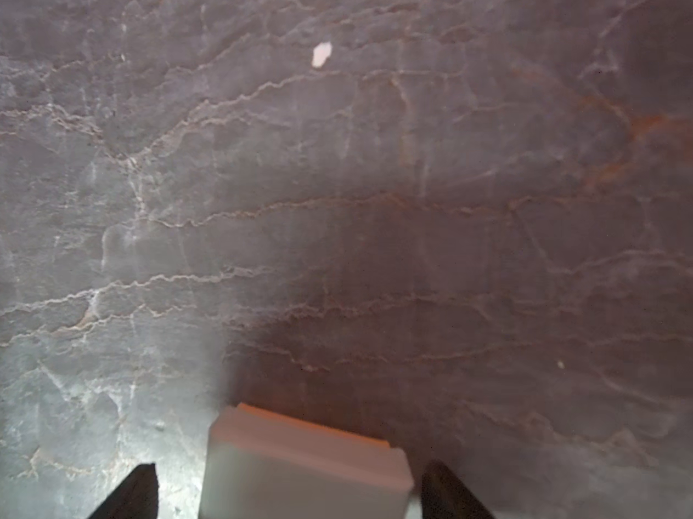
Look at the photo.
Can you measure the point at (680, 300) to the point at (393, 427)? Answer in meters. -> About 0.086 meters, straight-line.
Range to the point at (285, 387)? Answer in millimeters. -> Estimated at 115 millimeters.
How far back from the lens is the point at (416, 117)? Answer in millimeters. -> I'd say 119 millimeters.
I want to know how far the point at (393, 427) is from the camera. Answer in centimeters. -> The point at (393, 427) sits about 11.6 centimeters away.
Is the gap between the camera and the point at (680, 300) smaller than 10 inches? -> yes
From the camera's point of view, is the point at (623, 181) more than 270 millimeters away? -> no
